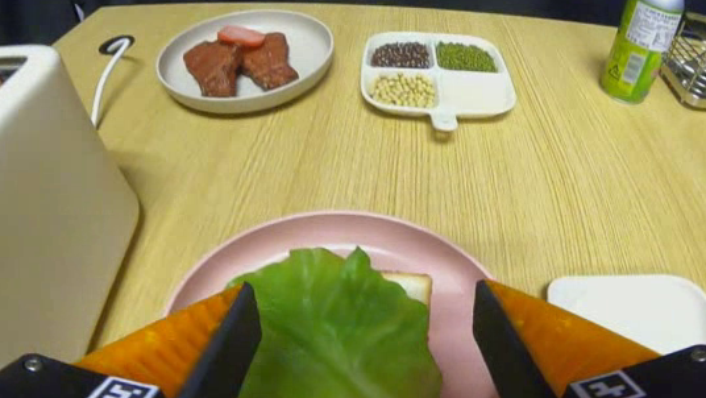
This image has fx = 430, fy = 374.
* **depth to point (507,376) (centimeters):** 11.1
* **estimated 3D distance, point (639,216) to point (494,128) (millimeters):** 172
